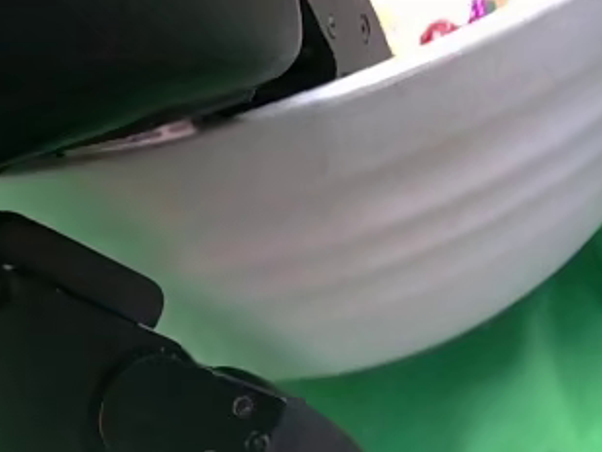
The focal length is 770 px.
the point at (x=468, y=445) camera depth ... 0.16 meters.
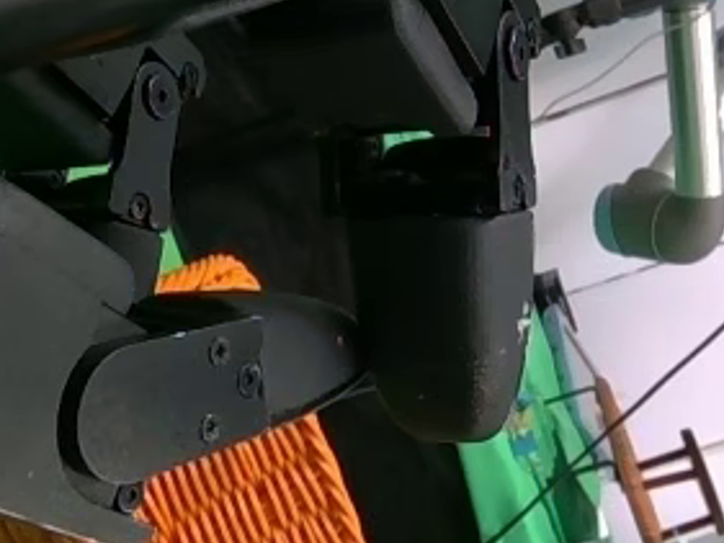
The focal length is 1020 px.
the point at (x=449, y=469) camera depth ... 0.86 meters.
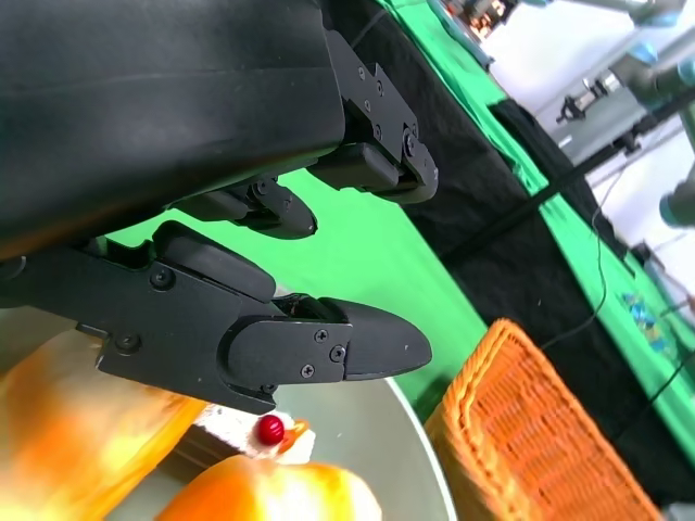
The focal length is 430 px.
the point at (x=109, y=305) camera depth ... 0.08 meters.
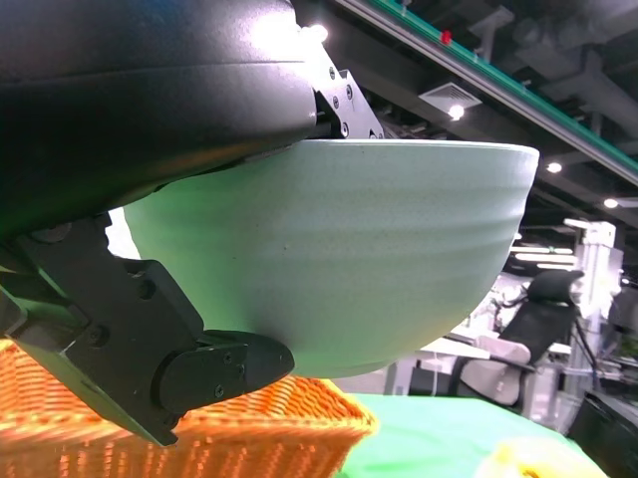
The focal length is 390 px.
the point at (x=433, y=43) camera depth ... 2.87 meters.
